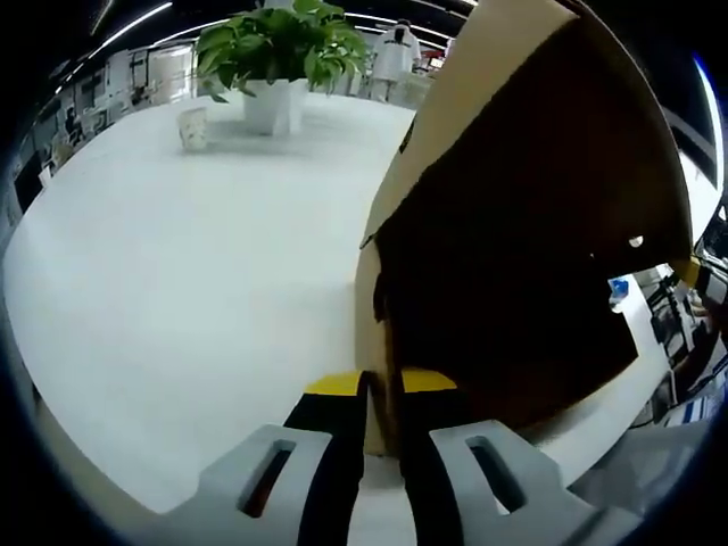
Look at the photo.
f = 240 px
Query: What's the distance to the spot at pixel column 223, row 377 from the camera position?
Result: 142 millimetres
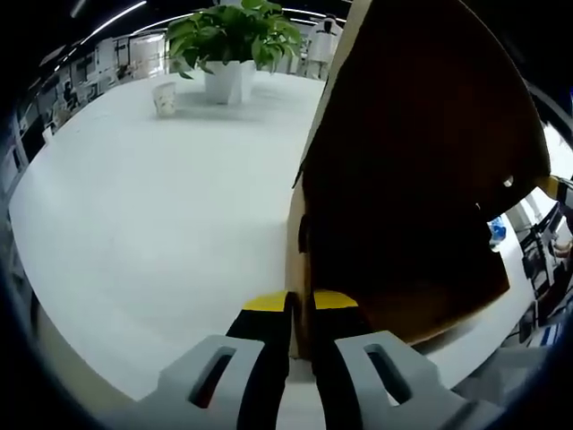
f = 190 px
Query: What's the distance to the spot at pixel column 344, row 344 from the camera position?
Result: 54 millimetres
